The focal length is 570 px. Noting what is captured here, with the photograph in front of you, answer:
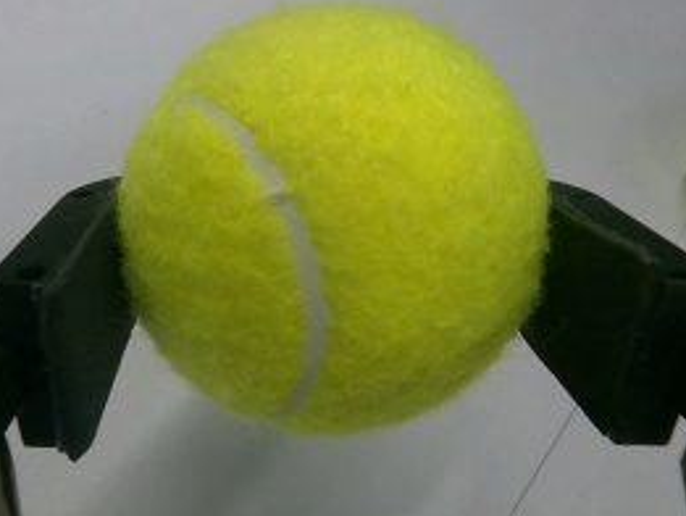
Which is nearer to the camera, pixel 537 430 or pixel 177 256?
pixel 177 256

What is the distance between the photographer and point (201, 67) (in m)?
0.083

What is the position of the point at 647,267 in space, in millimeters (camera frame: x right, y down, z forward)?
(41, 1, 82)

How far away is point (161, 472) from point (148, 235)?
87mm

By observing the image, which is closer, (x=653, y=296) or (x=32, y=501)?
(x=653, y=296)

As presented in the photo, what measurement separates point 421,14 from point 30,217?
19.9 cm

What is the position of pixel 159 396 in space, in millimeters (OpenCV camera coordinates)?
(-52, 39, 156)

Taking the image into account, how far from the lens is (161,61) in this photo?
0.220 m

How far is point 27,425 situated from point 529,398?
15.1 cm

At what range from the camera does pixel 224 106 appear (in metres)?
0.078

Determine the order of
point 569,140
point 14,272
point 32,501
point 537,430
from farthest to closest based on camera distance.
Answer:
point 569,140 → point 537,430 → point 32,501 → point 14,272

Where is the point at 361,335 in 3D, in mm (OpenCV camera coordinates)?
(2, 11, 81)

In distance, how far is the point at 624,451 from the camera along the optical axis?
185 millimetres

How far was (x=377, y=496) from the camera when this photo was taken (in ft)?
0.518

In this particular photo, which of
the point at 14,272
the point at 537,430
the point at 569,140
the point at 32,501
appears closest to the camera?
the point at 14,272

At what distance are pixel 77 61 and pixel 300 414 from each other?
183mm

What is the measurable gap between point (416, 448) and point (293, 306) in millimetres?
104

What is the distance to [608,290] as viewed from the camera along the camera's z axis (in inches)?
3.49

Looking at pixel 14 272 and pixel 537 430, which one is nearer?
pixel 14 272

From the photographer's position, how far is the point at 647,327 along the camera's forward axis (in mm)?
82

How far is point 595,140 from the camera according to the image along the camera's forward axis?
25.8 cm

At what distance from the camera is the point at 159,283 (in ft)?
0.285

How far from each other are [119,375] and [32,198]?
2.66 inches
